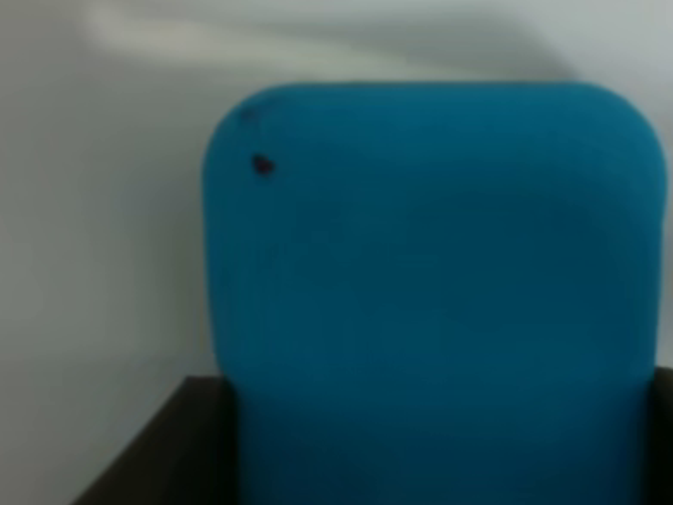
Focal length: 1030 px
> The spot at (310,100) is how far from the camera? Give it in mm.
110 mm from the camera.
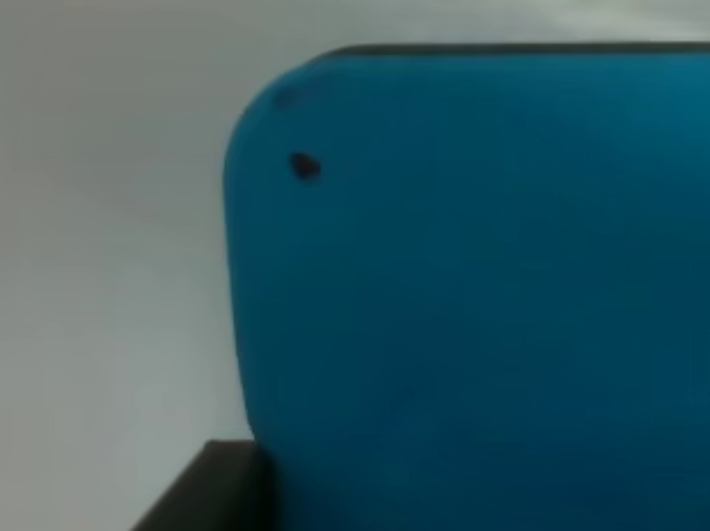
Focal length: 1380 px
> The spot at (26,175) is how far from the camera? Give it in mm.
193 mm from the camera.
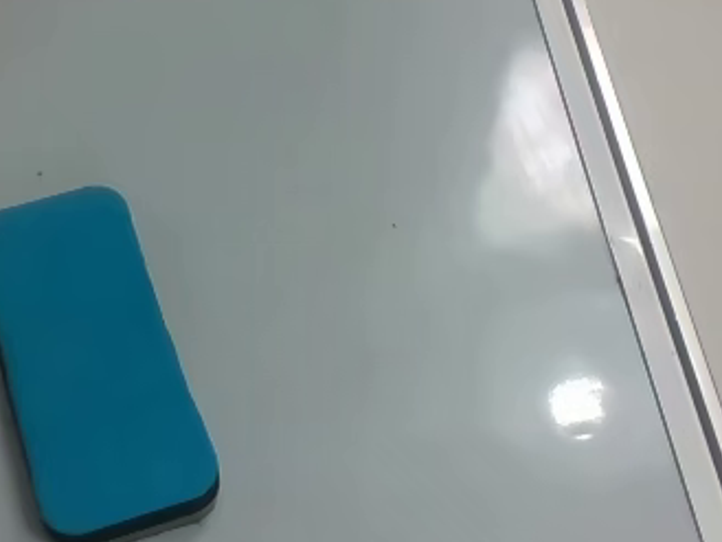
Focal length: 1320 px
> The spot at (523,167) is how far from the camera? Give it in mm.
475 mm from the camera.
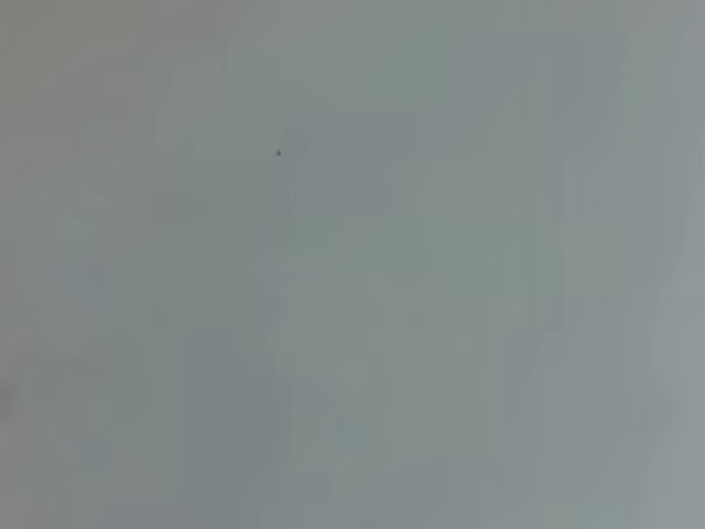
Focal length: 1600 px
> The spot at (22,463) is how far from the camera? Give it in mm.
397 mm from the camera.
